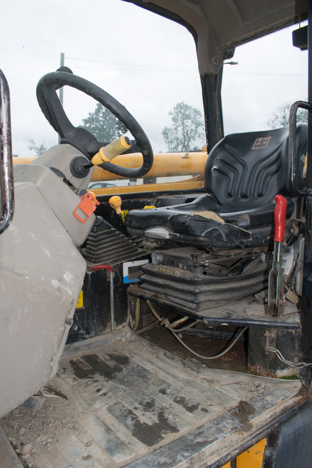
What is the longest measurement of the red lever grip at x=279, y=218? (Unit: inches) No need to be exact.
5 in
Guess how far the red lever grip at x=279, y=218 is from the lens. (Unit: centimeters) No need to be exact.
130 cm
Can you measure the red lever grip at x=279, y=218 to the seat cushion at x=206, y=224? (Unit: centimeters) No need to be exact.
19 cm
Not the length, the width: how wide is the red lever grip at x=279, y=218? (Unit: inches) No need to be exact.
1 in
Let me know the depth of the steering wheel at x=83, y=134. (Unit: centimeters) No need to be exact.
123 cm
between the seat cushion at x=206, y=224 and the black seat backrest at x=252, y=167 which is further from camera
the black seat backrest
